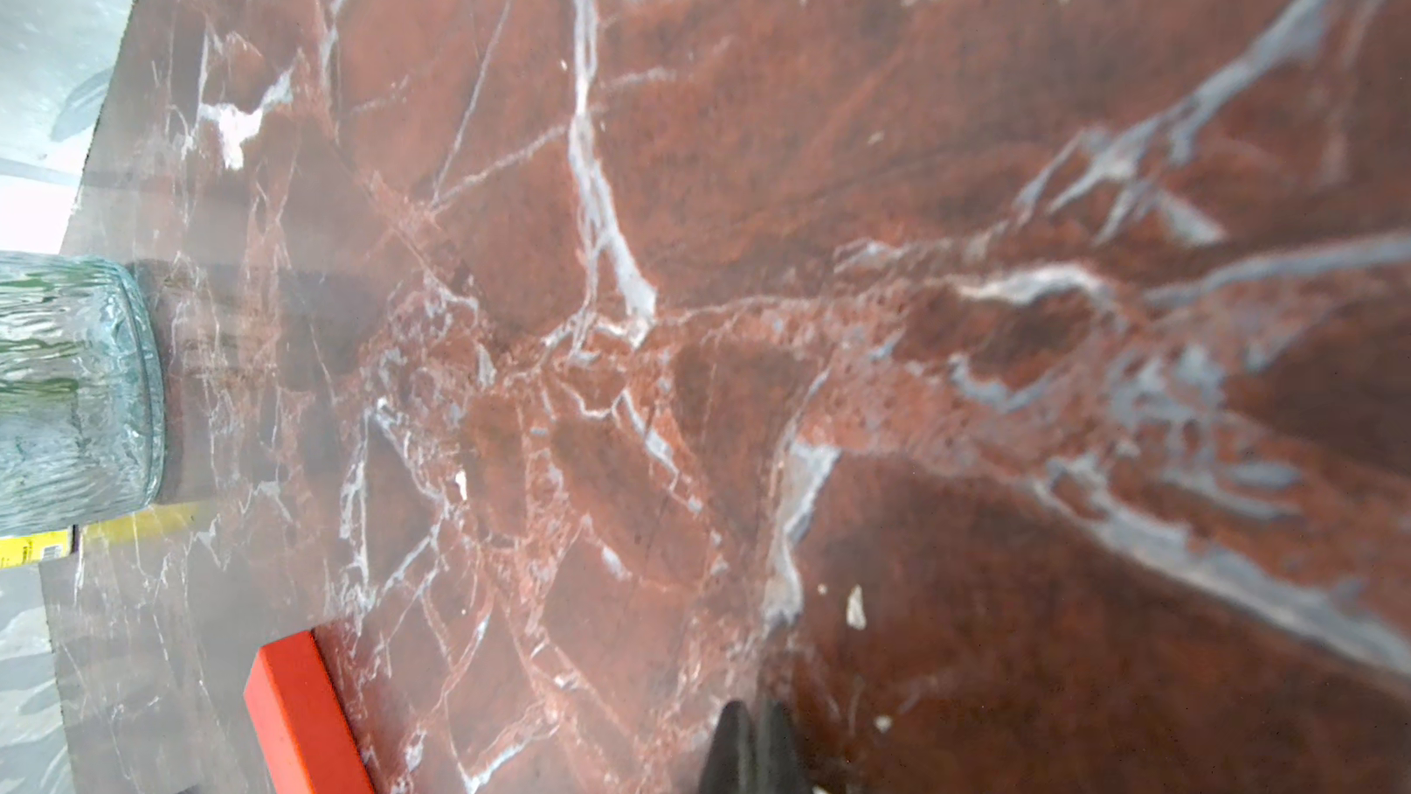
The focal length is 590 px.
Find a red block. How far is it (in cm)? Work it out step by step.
Position in the image: (323, 787)
Edges: (267, 762), (350, 731)
Size in the image = √((350 - 267)² + (762 - 731)²) = 89 px
Real size ≈ 2.9 cm
Distance from the camera = focal length · real size / size in the image = 590 · 2.9 / 89 = 19.2 cm
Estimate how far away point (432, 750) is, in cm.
16.2
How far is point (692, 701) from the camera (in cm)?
10.8
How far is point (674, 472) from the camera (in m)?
0.11
